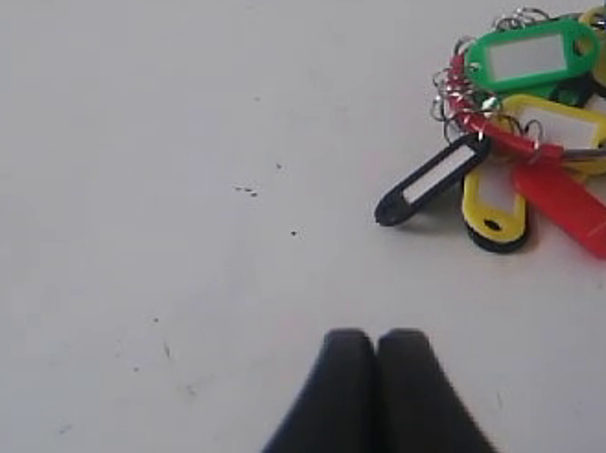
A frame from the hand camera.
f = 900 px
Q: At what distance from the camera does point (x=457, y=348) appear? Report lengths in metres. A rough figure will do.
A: ~0.28 metres
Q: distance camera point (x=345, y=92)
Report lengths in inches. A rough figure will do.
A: ~14 inches
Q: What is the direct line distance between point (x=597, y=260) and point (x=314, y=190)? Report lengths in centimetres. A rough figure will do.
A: ~10 centimetres
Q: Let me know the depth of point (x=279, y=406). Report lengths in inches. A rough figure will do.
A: ~11 inches
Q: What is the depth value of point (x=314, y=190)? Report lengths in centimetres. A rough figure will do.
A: ~33 centimetres
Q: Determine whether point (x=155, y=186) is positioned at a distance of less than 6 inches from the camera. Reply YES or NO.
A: NO
